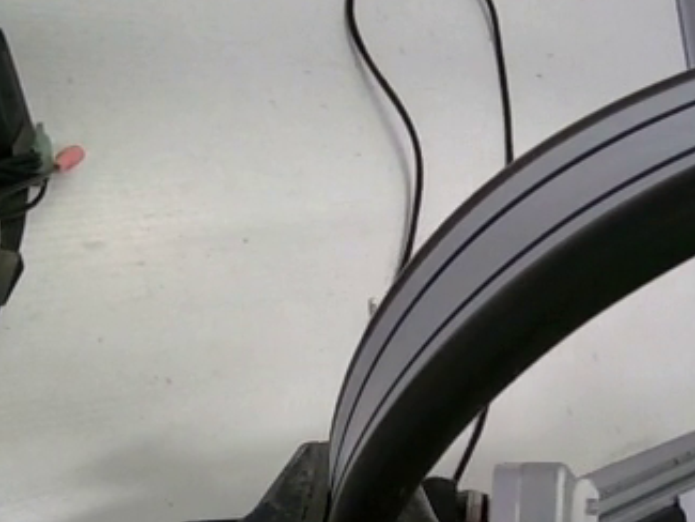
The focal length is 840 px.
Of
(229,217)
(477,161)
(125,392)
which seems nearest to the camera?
(125,392)

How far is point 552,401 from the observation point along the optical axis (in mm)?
602

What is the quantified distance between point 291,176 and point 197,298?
0.313ft

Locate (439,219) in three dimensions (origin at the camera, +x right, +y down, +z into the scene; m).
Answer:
(0.062, -0.027, 0.565)

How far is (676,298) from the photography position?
0.702 metres

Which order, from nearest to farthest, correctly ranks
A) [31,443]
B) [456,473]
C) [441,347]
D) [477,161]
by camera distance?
[441,347], [31,443], [456,473], [477,161]

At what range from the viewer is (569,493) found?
0.835 feet

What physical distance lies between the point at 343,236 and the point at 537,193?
0.426 m

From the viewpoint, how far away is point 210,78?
486mm

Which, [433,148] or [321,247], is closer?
[321,247]

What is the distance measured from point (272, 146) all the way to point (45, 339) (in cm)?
17.1

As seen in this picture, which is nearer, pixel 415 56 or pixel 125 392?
pixel 125 392

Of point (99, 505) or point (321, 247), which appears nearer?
point (99, 505)

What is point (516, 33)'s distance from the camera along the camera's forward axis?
629 mm

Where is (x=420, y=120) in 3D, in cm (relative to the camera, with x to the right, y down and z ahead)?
(4.8, -9.1, 56.7)

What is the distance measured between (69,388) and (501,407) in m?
0.293

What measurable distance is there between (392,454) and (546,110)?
0.586m

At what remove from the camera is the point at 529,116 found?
24.63 inches

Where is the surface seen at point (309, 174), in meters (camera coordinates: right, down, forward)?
(-0.022, -0.050, 0.512)

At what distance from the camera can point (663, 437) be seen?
0.671m

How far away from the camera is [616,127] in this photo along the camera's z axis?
0.095 meters

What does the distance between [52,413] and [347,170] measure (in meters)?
0.227

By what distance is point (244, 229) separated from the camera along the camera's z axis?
484 millimetres
